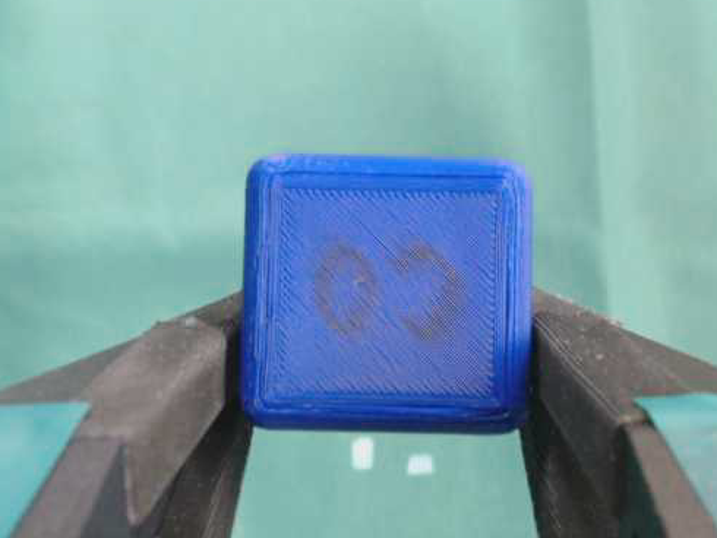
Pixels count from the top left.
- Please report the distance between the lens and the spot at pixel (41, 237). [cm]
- I'd estimate 34.2 centimetres.
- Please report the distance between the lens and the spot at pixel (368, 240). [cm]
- I'd estimate 13.4 centimetres.
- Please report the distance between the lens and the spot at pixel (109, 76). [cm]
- I'd estimate 35.8 centimetres.
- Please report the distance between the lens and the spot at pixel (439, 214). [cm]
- I'd estimate 13.4 centimetres.
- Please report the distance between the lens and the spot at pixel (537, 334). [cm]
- I'd estimate 13.8 centimetres.
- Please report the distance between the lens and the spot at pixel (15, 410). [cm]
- I'd estimate 9.7 centimetres.
